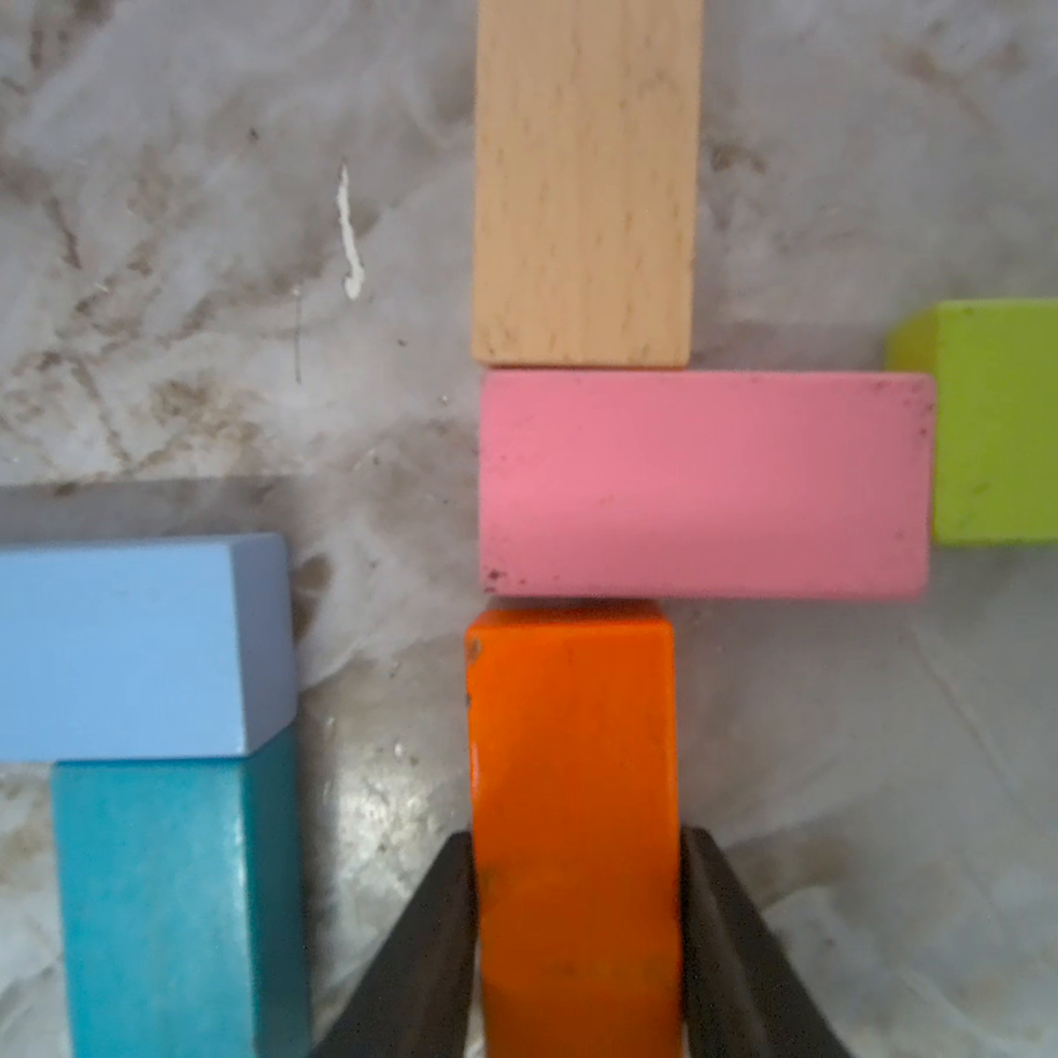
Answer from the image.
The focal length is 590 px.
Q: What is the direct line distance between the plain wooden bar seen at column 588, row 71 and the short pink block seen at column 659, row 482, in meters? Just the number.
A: 0.050
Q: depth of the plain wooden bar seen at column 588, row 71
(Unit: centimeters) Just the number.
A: 7.7
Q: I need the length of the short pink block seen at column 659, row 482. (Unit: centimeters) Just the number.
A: 6.0
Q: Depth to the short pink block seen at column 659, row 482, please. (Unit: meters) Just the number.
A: 0.079
